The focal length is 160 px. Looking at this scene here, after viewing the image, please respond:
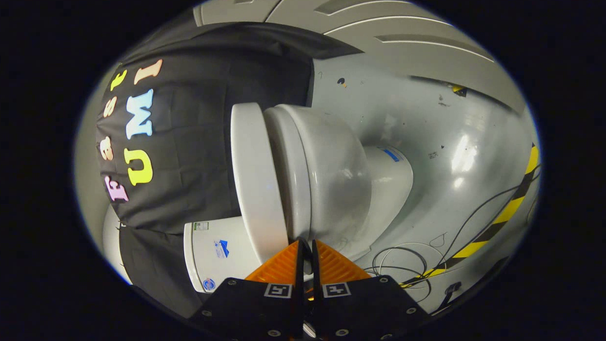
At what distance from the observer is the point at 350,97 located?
0.537m

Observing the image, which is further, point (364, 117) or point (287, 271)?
point (364, 117)

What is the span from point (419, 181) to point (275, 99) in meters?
0.909

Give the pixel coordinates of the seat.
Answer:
(292, 173)

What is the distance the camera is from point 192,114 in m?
0.753

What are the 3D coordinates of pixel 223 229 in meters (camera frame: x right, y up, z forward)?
(-0.281, -0.232, 0.472)

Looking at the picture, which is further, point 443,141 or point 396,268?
point 396,268

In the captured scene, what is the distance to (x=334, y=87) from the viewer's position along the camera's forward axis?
23.89 inches

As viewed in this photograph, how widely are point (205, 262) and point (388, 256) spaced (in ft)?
1.953

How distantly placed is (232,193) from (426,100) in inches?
47.96

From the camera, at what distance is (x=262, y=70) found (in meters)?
0.775

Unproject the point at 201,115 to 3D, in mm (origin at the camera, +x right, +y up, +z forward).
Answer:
(-623, 387, 782)

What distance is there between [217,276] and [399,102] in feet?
2.615

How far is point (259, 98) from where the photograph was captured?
858 millimetres

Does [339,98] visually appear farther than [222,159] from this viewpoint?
No

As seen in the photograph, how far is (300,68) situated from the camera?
0.843 m

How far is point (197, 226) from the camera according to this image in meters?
0.458

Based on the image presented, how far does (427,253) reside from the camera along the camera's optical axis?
0.276 m
